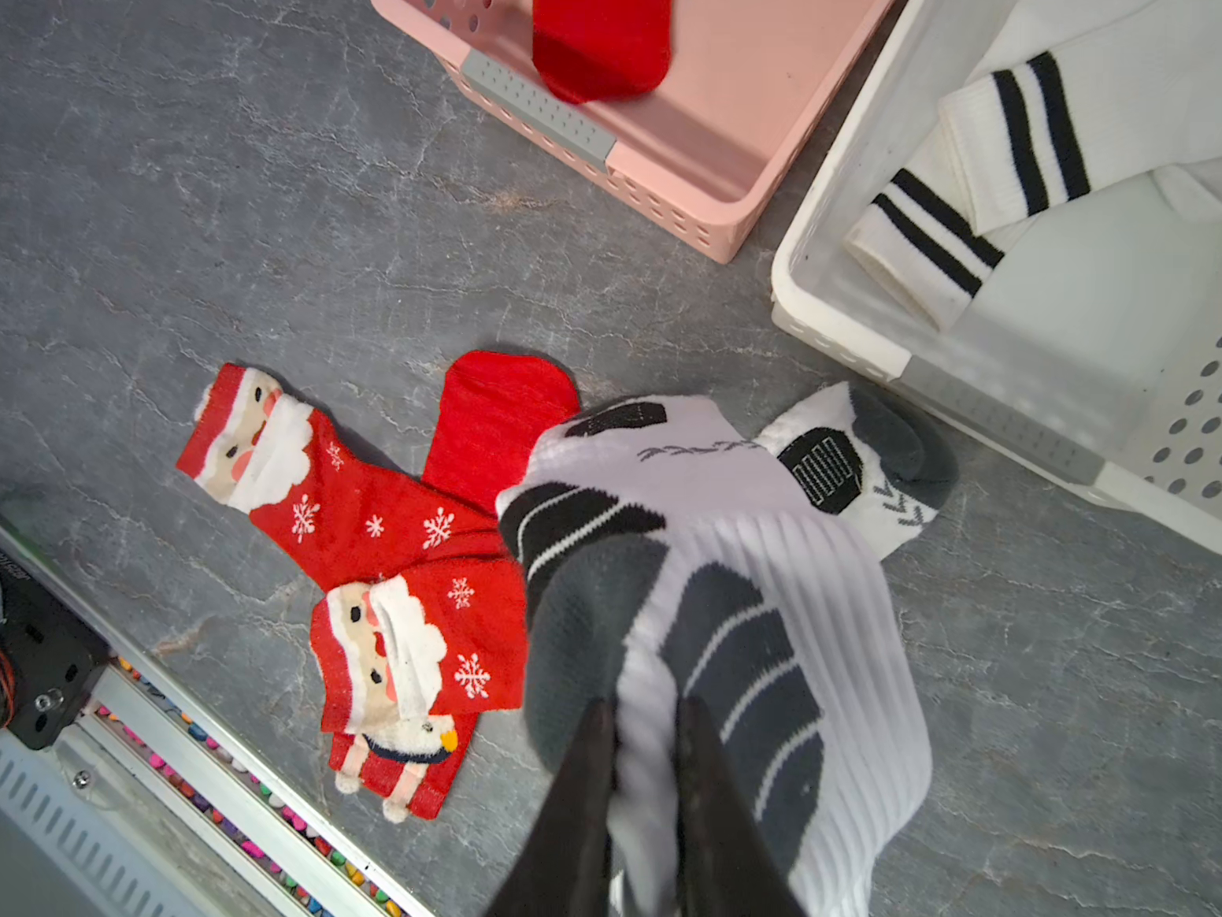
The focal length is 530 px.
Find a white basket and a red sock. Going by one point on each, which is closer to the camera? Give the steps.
White basket: at (1163, 363), depth: about 27.2 cm
Red sock: at (601, 48), depth: about 30.4 cm
Depths: 27.2 < 30.4
Answer: white basket
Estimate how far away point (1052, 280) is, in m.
0.280
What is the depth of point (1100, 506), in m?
0.275
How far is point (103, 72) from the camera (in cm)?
35.4
